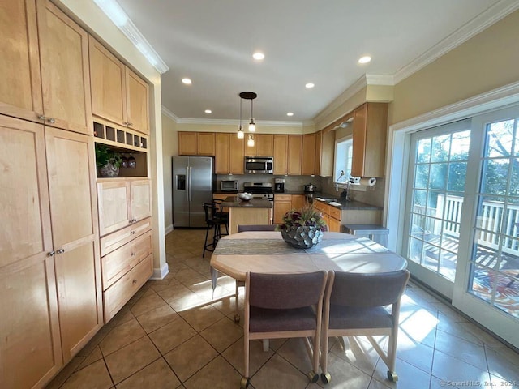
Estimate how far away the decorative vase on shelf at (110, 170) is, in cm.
190.3
